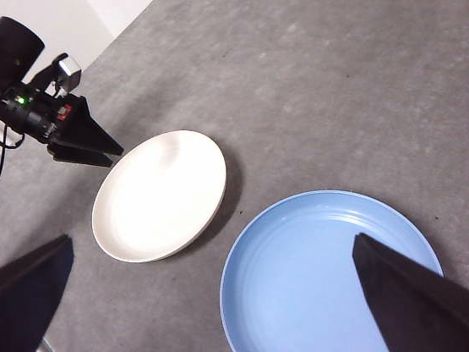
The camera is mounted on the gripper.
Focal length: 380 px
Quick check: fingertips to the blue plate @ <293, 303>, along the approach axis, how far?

Around 18.6 centimetres forward.

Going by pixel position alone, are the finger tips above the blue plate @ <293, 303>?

Yes.

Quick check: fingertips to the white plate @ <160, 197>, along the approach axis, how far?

Around 35.8 centimetres forward.

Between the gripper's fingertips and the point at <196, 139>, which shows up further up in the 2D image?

In the 2D image, the point at <196, 139> appears further up.

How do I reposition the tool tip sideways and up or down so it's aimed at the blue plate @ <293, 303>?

Adjust 7.7 centimetres right and 19.4 centimetres down.

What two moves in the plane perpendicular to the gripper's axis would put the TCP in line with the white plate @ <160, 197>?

It's 7.2 centimetres left and 17.0 centimetres down.

